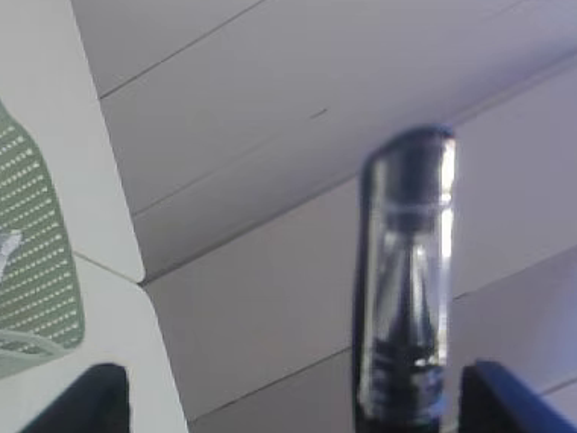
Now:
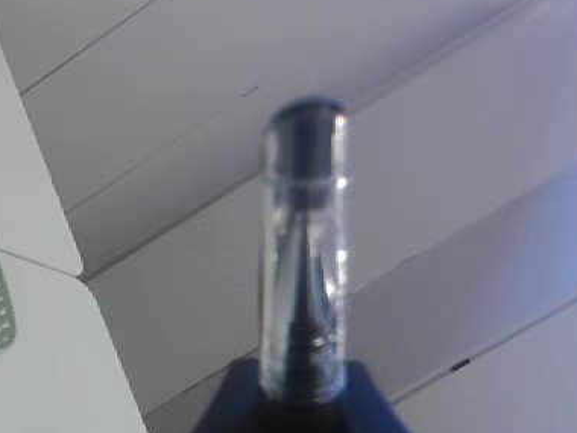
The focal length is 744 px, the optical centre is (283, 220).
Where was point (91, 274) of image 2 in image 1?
[148, 279]
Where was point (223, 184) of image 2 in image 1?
[281, 203]
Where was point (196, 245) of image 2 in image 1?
[249, 260]
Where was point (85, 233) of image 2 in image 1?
[143, 239]
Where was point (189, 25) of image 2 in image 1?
[264, 44]
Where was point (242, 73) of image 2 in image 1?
[311, 95]
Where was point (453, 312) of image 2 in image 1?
[503, 353]
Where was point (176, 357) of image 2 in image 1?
[220, 370]
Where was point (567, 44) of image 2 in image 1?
out of view
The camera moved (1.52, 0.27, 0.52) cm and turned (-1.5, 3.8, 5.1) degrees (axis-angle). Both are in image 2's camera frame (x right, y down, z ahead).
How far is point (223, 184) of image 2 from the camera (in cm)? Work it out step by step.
Match in image 1: (281, 203)
Lens distortion: small
With the camera's turn undone = (281, 203) rotated by (1.5, -3.8, -5.1) degrees = (229, 186)
Parallax in x = 229 − 223 = 6 px, too small to triangulate
Estimated depth ≈ 199.5 cm
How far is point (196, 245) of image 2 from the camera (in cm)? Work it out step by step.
Match in image 1: (249, 260)
Lens distortion: small
With the camera's turn undone = (249, 260) rotated by (1.5, -3.8, -5.1) degrees = (202, 246)
Parallax in x = 202 − 196 = 6 px, too small to triangulate
Estimated depth ≈ 200.6 cm
